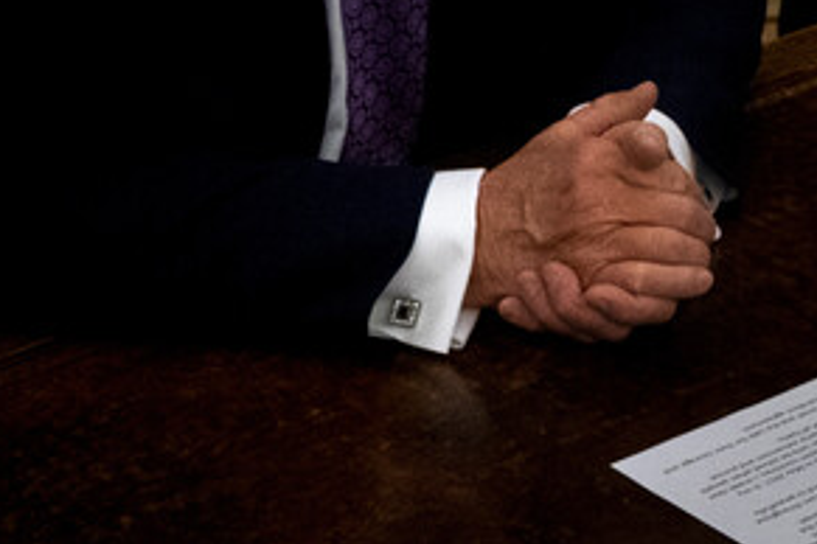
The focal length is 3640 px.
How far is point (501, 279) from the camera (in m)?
1.947
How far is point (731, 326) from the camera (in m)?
1.956
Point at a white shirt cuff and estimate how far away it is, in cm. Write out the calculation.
Pixel: (436, 270)
Endpoints: (414, 346), (464, 169)
Size in pixels = sqrt((464 - 414)^2 + (346 - 169)^2) = 184 px
True size ≈ 9.8 cm
Distance = focal length * true size / size in pixels = 3640 * 9.8 / 184 = 193.9 cm
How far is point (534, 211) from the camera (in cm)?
198.0
